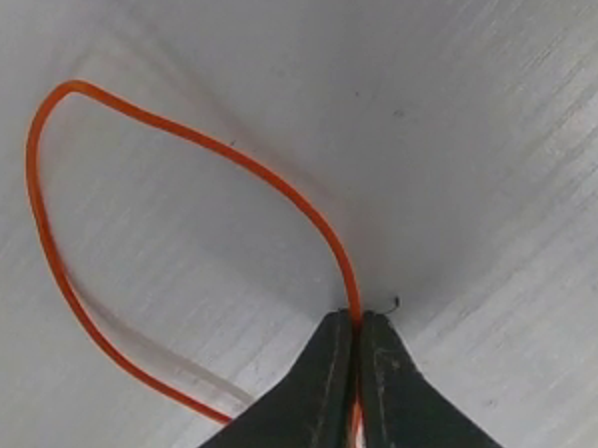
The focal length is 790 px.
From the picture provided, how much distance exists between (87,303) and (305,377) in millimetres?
65

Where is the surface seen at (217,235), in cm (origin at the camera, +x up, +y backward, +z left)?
(-0.2, -14.5, 1.5)

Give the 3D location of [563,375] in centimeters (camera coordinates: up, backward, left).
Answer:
(-2.9, -14.9, -5.1)

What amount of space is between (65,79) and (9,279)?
0.044 m

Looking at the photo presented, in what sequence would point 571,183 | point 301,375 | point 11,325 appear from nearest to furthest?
point 301,375, point 571,183, point 11,325

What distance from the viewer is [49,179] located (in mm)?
145

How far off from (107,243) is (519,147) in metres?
0.077

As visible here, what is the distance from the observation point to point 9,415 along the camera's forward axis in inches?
6.84

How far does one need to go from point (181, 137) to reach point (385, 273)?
44 millimetres

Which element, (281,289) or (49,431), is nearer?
(281,289)

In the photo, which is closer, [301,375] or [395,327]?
[301,375]

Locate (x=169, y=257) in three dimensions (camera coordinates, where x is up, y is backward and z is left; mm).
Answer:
(-6, -149, 24)

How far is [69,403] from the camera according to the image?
0.169 metres

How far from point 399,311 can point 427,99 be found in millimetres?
41

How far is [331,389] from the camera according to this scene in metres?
0.104

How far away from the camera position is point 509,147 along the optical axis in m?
0.130

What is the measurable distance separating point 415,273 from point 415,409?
0.167 ft

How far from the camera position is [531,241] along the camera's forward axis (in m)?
0.137

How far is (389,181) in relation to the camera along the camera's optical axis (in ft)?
0.445

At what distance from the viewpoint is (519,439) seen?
6.19 inches

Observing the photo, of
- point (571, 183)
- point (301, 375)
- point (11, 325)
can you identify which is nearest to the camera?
point (301, 375)

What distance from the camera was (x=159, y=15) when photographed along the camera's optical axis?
12.9 cm

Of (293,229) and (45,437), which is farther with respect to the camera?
(45,437)
